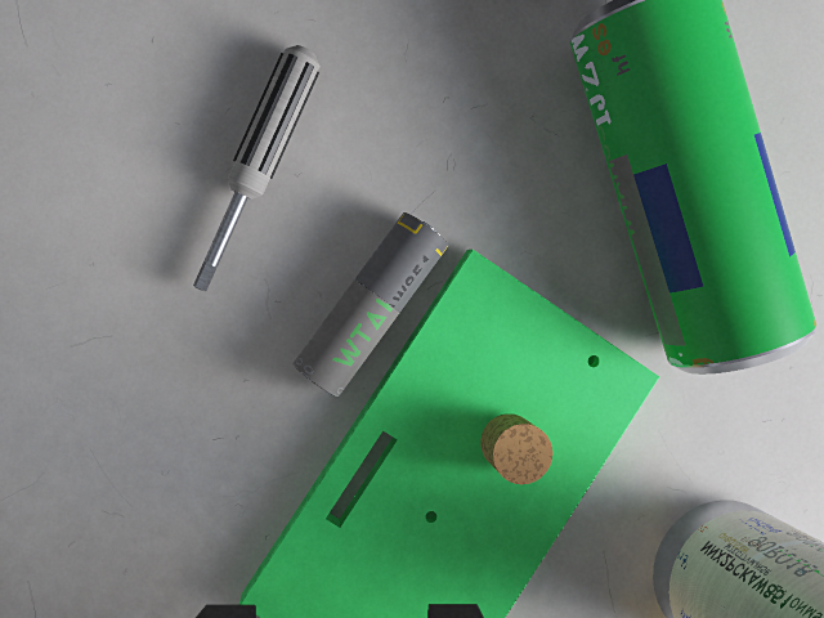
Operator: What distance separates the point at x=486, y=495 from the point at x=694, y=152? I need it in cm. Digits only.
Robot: 14.5
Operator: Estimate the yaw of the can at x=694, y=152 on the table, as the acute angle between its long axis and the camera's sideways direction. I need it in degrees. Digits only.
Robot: 72
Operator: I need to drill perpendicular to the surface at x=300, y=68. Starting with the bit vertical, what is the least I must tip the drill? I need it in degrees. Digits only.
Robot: 8
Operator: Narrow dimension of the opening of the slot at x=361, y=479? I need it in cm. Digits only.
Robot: 0.7
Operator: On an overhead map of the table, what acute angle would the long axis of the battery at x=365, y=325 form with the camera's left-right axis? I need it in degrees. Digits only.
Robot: 54
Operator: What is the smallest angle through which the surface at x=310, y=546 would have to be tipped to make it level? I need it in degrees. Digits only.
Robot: 0
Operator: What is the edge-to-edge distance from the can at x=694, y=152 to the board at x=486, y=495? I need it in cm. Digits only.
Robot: 0.7
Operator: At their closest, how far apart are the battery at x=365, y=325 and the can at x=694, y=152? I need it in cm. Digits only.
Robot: 6.5
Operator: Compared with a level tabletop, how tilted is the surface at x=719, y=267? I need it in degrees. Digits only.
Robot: 25
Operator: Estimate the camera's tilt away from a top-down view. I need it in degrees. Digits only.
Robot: 7
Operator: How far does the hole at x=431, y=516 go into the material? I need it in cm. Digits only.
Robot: 0.4
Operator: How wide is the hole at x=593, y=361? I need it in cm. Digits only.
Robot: 0.5
